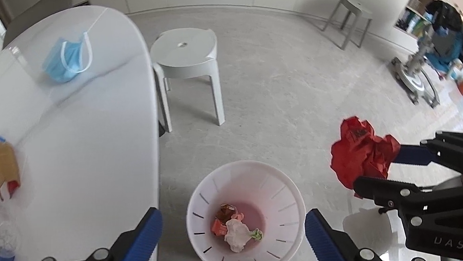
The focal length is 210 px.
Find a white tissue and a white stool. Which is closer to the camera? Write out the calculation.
White tissue: at (237, 236), depth ≈ 60.0 cm
White stool: at (181, 53), depth ≈ 70.3 cm
Comparison: 60.0 < 70.3
Closer to the camera: white tissue
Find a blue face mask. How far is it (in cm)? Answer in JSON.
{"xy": [64, 67], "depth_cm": 21.9}
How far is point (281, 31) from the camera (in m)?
1.452
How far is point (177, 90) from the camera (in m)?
1.151
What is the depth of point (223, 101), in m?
1.135
